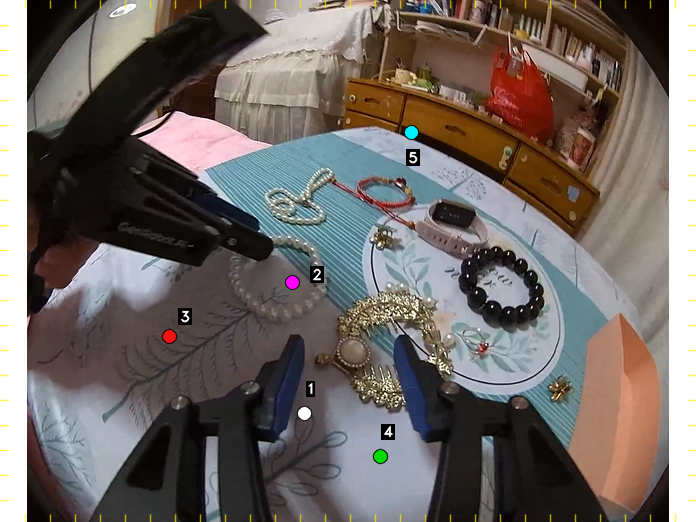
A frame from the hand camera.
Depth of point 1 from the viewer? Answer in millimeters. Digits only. 107
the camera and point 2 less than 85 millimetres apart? No
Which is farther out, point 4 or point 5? point 5
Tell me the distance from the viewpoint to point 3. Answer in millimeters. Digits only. 120
